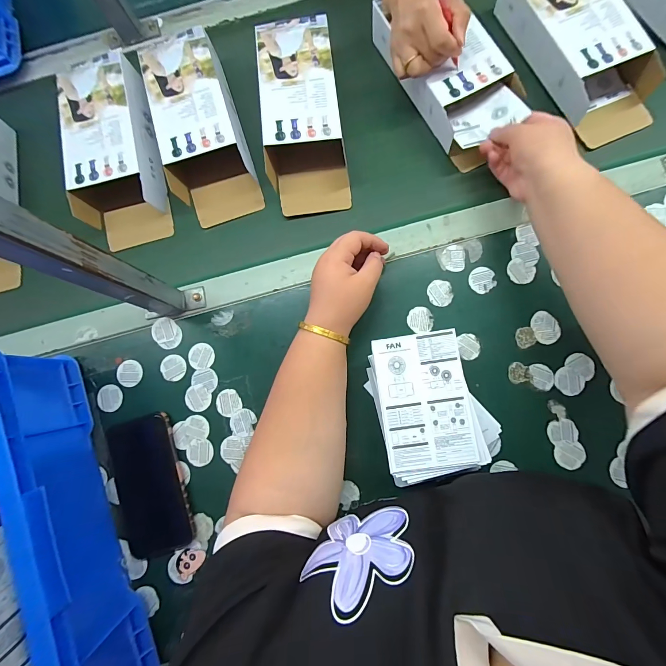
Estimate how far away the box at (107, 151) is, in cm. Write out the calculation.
Endpoints: (87, 60), (130, 248)
Real size ≈ 26.0 cm
Size in pixels = √((130 - 87)² + (248 - 60)²) = 193 px
Focal length ≈ 320 px
Depth = focal length × real size / size in pixels = 320 × 26.0 / 193 = 43.1 cm
